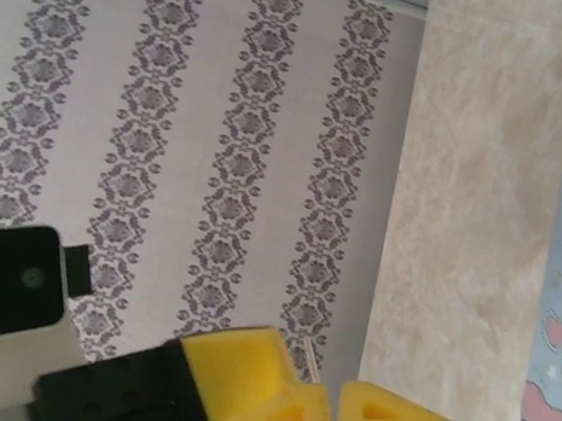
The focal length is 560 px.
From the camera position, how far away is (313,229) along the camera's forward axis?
77.4 centimetres

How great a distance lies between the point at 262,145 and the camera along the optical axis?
2.535 feet

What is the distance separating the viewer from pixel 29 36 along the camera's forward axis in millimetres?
738

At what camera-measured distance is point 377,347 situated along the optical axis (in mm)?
655

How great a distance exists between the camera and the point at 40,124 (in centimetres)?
73.4

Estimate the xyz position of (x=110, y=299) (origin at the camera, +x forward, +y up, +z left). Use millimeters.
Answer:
(735, -113, 215)

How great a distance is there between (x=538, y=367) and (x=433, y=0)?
0.619 m

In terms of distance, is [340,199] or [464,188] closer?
[464,188]

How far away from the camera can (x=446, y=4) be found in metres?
0.685

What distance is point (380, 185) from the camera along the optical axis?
31.01 inches

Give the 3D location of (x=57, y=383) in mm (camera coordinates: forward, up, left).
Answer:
(219, -65, 84)

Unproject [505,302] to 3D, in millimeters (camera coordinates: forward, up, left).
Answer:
(406, -69, -168)

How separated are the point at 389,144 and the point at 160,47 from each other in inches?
13.39

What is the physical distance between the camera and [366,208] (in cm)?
78.4

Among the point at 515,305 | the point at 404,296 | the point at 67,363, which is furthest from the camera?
the point at 404,296

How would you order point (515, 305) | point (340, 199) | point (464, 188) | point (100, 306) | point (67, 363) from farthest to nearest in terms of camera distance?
point (340, 199) → point (100, 306) → point (464, 188) → point (515, 305) → point (67, 363)

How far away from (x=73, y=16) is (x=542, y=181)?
2.049ft

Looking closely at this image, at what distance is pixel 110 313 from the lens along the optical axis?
0.734 meters

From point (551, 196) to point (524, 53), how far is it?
0.497 feet

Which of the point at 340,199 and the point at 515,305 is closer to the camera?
the point at 515,305

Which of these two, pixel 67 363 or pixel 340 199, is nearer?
pixel 67 363

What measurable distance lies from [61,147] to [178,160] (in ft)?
0.475

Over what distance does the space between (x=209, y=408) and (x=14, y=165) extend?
1.981 ft
